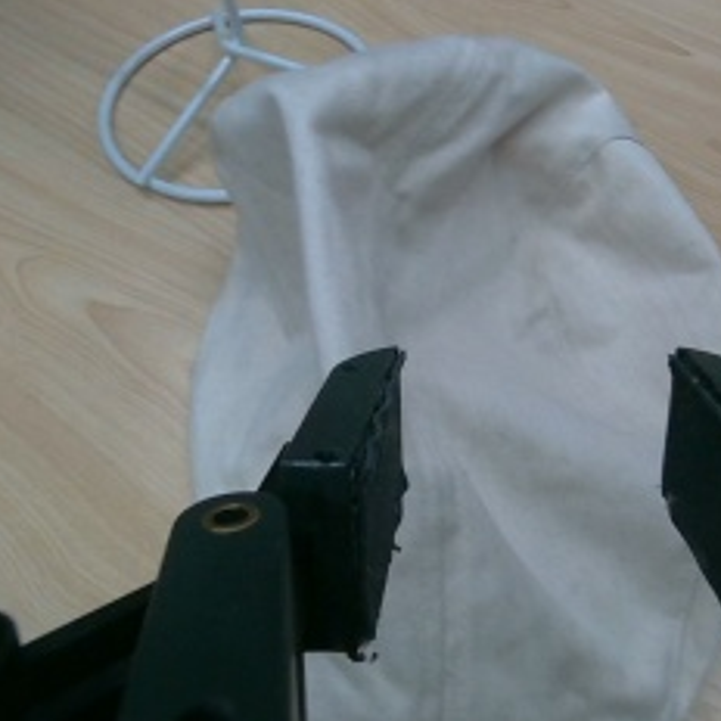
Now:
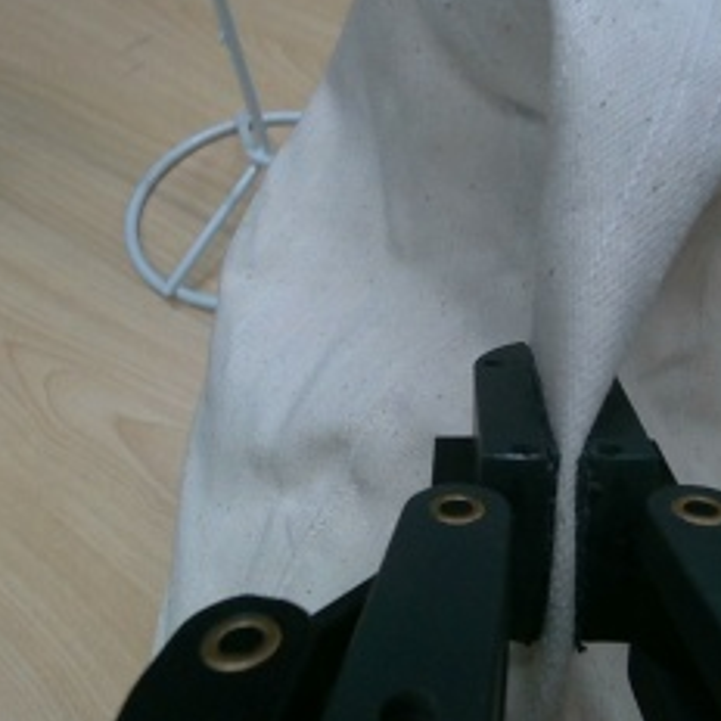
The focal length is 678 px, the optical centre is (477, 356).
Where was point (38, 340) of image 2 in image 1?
[11, 226]
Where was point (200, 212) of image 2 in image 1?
[173, 105]
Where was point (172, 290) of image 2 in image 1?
[145, 181]
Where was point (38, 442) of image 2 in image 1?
[11, 323]
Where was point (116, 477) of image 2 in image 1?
[88, 356]
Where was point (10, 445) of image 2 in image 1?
out of view
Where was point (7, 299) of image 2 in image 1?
out of view
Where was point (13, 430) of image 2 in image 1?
out of view
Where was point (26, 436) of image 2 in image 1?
out of view
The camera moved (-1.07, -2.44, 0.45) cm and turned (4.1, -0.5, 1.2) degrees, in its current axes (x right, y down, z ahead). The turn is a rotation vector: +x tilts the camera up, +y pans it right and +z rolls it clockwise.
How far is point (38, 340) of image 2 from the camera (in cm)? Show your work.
Match in image 1: (11, 226)
Lens distortion: small
Corrected for the turn = (11, 226) rotated by (-4.1, 0.5, -1.2) degrees = (22, 286)
Shift in y = 286 - 340 = -54 px
Pixels from centre = 286 - 356 = -70 px
Depth = (focal length · move down - pixels from centre · move ahead) / shift = (678 · (-2.44) - (-70) · 0.45) / (-54) = (-1654.32 - (-31.5)) / (-54) = -1622.82 / (-54) = 30.1 cm
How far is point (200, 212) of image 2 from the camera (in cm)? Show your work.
Match in image 1: (173, 105)
Lens distortion: small
Corrected for the turn = (173, 105) rotated by (-4.1, 0.5, -1.2) degrees = (182, 166)
Shift in y = 166 - 212 = -46 px
Pixels from centre = 166 - 356 = -190 px
Depth = (focal length · move down - pixels from centre · move ahead) / shift = (678 · (-2.44) - (-190) · 0.45) / (-46) = (-1654.32 - (-85.5)) / (-46) = -1568.82 / (-46) = 34.1 cm
